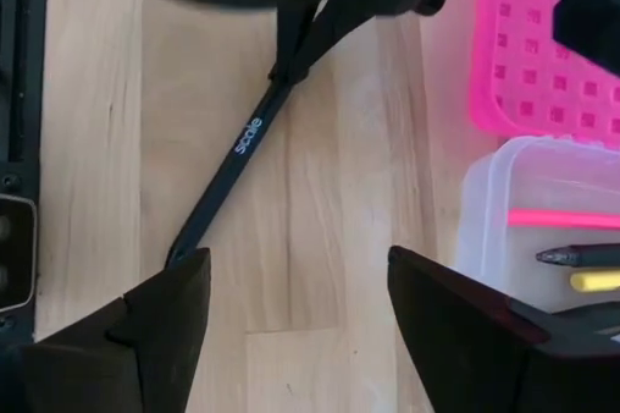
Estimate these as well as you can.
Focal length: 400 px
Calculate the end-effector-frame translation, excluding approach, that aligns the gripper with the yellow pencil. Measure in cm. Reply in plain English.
To aim the arm at the yellow pencil, jog it 14.2 cm to the right and 4.2 cm down.
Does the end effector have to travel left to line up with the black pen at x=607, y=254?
no
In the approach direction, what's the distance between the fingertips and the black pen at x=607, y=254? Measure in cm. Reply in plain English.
The approach depth from the fingertips to the black pen at x=607, y=254 is about 6.1 cm.
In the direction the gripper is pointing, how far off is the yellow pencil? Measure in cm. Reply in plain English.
The forward offset of the yellow pencil from the gripper's fingertips along the tool axis is 5.6 cm.
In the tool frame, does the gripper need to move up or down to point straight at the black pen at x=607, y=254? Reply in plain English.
In the end effector's frame, the vertical direction toward the black pen at x=607, y=254 is down.
